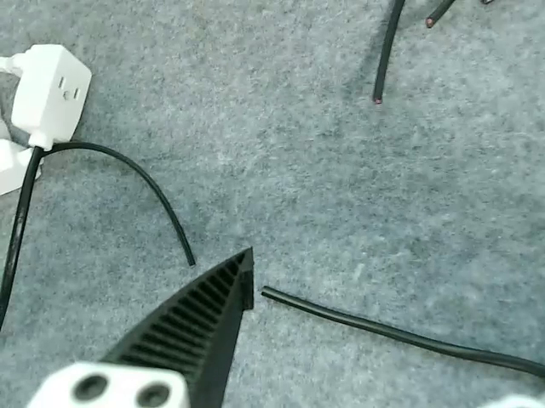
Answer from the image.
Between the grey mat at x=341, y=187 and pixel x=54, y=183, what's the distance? about 0.166 m
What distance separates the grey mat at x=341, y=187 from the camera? about 0.193 m
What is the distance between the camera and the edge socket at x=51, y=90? about 0.202 m
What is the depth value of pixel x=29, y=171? about 0.204 m
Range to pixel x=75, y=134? about 0.229 m
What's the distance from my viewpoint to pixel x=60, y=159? about 0.228 m
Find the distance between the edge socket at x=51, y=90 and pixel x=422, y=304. about 0.215 m
